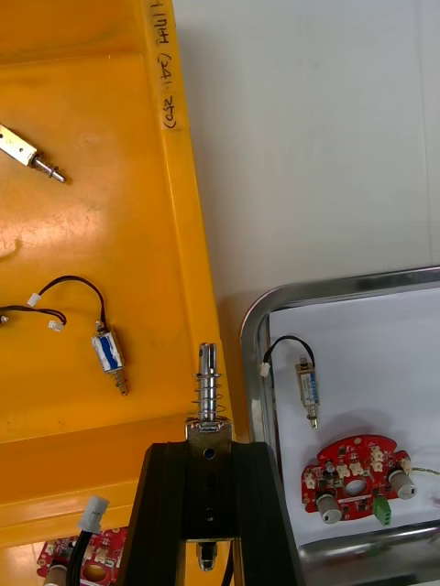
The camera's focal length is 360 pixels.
Q1. Let me know whether the silver cylindrical component located at <401, 482> exceeds 40 millimetres in width. Return a boolean.
A1. false

Q2. Tell me how far it is between the silver cylindrical component located at <401, 482> and the circuit board located at <355, 472>. No need to be exact.
A2. 37 millimetres

